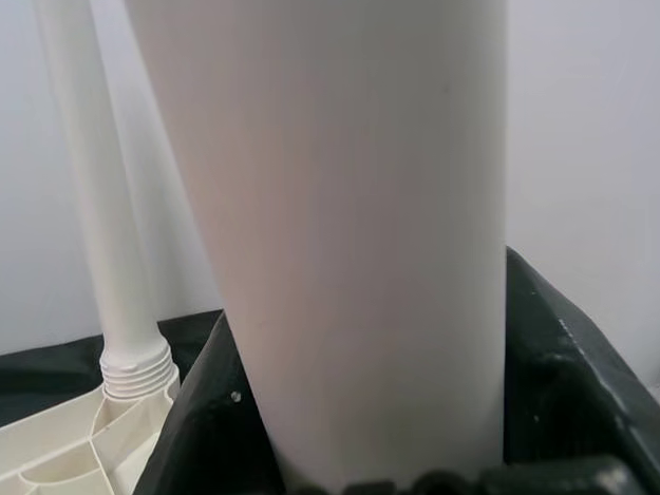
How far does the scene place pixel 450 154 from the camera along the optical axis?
0.055 metres

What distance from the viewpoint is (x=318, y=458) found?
6.0cm

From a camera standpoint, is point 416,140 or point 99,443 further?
point 99,443

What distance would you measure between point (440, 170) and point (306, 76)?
0.020 m

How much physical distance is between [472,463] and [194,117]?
0.061 meters

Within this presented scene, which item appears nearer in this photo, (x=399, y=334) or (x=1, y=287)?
(x=399, y=334)

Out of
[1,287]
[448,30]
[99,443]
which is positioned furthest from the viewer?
[1,287]

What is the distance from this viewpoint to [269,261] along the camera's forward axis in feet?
0.186

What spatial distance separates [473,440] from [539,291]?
24 millimetres

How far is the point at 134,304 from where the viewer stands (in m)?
0.306

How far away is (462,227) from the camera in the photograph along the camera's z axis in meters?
0.057

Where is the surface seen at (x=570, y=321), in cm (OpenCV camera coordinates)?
(3.4, 1.1, 6.1)

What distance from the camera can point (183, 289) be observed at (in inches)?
17.83

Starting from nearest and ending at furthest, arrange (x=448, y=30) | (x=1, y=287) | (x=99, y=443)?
1. (x=448, y=30)
2. (x=99, y=443)
3. (x=1, y=287)

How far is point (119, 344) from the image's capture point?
0.304 m

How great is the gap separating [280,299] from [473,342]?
2.6 centimetres

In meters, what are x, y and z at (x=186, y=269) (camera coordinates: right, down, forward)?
(-0.150, 0.023, 0.450)

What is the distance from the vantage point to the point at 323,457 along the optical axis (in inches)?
2.35

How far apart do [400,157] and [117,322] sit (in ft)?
0.973

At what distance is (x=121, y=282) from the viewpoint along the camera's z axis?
0.294 m

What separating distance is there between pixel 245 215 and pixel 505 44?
41 millimetres

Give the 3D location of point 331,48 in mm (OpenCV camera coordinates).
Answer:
(0, -23, 48)

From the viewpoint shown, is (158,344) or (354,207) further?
(158,344)
